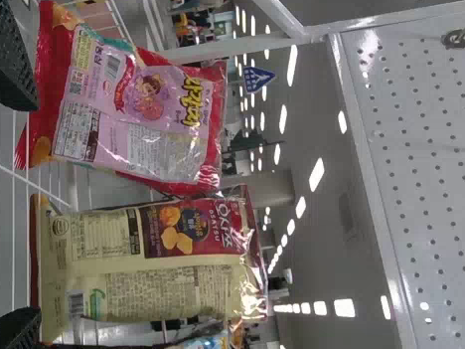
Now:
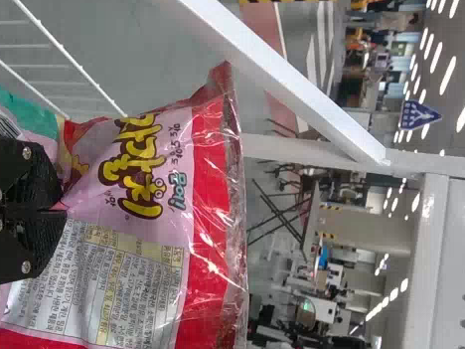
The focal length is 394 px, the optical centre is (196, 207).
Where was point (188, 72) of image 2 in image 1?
hidden
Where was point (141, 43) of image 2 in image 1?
hidden
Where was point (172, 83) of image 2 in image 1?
hidden
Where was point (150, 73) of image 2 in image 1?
hidden
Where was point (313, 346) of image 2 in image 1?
hidden
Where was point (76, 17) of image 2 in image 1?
out of view
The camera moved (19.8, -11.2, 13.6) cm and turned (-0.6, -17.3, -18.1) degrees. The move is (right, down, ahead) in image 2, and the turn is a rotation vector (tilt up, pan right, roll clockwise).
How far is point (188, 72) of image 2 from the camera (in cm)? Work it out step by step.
Same point in image 1: hidden, so can't triangulate
Estimated depth: about 267.9 cm
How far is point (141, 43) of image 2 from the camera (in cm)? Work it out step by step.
Same point in image 1: hidden, so can't triangulate
Estimated depth: about 212.6 cm
